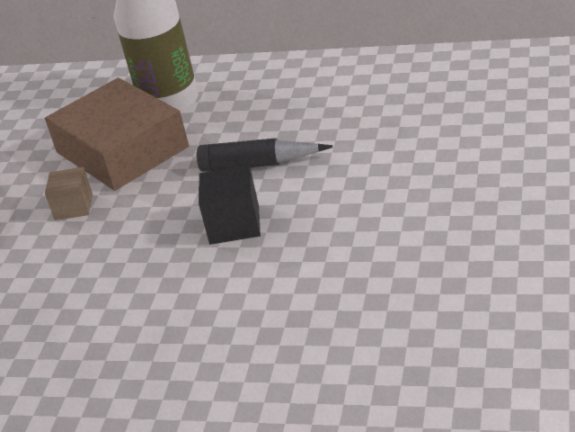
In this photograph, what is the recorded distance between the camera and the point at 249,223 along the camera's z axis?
0.701 metres

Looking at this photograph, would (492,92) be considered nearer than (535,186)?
No

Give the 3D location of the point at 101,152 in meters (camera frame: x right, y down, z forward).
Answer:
(-0.122, -0.042, 0.756)

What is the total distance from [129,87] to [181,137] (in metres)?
0.059

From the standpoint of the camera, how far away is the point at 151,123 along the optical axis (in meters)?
0.774

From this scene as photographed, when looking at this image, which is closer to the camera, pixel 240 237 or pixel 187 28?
pixel 240 237

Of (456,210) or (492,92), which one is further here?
(492,92)

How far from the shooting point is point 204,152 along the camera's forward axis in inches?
29.99

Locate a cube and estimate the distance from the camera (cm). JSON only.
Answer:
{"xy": [229, 204], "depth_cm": 69.2}

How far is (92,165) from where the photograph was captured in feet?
2.560

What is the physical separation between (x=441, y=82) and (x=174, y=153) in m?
0.194

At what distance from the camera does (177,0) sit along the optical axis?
115.9cm

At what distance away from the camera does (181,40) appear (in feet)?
2.691

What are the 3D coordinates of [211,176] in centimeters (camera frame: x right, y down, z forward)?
(-4.7, -2.4, 71.0)

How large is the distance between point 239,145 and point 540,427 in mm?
297

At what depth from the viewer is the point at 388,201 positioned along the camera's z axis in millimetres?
714

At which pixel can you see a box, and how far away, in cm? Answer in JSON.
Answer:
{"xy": [117, 132], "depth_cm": 77.2}

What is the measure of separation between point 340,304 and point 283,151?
146mm

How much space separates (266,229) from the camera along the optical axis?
2.335 ft
